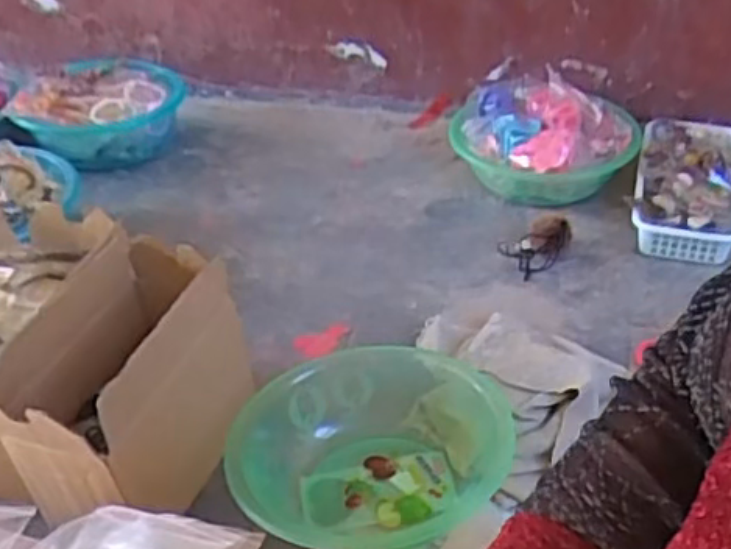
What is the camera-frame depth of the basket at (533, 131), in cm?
115.1
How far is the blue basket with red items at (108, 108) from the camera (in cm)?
123.6
